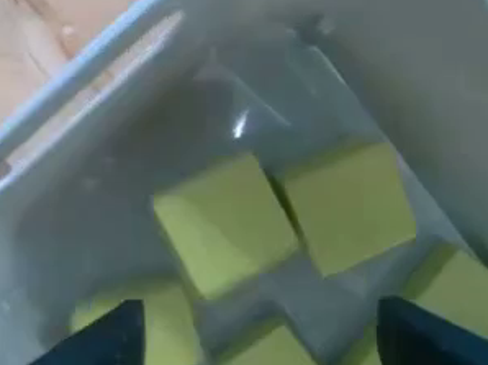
If the white bin @ (x=420, y=54) were shoved to the left across the picture, would it head toward the edge or the middle?
=> the middle
To remove the part of the white bin @ (x=420, y=54) from the shot by discarding one half, left or right, which half goes?
=> right
Turned upside down by a half turn, would the image show the cube @ (x=346, y=197) in its left half?
=> yes
